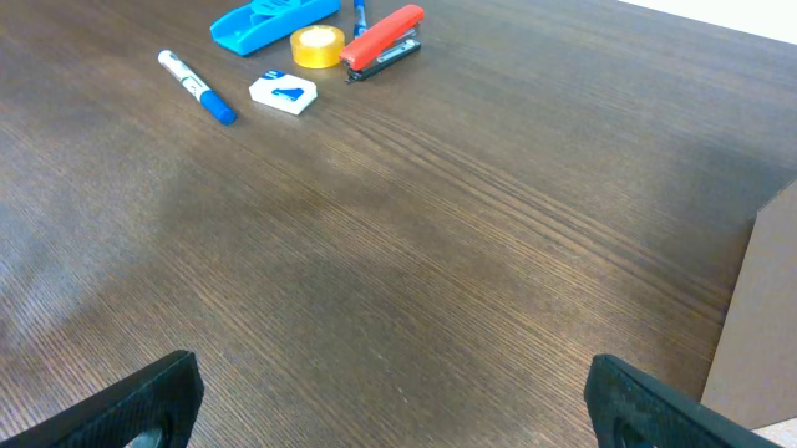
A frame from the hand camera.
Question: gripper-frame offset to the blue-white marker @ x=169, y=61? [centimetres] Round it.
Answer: Move the gripper 22 centimetres to the left, 5 centimetres up and 34 centimetres forward.

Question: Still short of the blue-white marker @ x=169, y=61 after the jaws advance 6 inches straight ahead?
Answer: yes

